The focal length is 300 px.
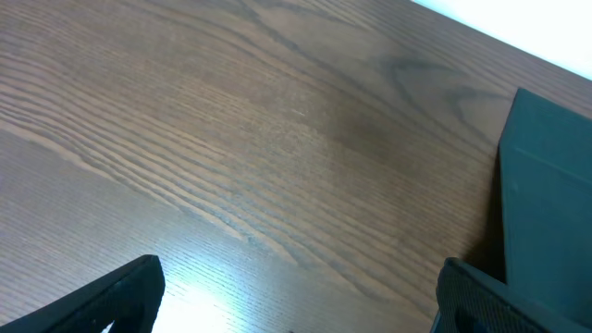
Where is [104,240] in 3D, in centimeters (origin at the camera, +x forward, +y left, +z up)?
(31.7, 20.7, -7.9)

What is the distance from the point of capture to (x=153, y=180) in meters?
0.33

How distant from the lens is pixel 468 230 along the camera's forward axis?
33.8 cm

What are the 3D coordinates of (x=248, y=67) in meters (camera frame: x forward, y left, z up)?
(0.353, 0.059, 0.118)

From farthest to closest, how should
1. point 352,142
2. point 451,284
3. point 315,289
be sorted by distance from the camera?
point 352,142, point 315,289, point 451,284

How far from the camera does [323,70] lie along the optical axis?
35.7 cm

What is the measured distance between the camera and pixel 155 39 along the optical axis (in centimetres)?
35.2

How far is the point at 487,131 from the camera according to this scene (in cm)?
35.7

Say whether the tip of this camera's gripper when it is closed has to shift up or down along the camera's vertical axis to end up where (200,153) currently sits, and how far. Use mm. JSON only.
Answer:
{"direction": "up", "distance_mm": 49}

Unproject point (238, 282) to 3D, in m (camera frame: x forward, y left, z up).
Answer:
(0.317, 0.064, -0.123)

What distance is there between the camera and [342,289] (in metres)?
0.32

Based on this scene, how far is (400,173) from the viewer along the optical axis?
344 mm

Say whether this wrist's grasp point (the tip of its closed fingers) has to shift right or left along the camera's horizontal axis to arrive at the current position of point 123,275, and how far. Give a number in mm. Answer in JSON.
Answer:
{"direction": "left", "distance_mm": 45}

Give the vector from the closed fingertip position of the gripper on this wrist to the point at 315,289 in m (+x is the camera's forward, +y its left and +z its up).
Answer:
(0.225, -0.019, -0.098)

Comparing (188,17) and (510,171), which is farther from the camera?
(188,17)

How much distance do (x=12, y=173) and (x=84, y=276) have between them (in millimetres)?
139

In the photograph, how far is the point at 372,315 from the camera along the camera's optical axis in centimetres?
31.9

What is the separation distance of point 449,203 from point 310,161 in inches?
6.53

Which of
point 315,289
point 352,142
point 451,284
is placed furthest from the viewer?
point 352,142

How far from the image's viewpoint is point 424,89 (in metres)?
0.36

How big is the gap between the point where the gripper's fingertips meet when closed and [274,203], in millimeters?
238

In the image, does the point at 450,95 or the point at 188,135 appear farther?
the point at 450,95

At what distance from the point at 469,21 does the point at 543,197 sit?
0.23 meters

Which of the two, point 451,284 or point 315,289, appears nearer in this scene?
point 451,284

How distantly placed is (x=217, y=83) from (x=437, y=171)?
0.28 metres

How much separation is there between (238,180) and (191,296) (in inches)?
5.14

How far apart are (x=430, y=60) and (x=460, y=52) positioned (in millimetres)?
41
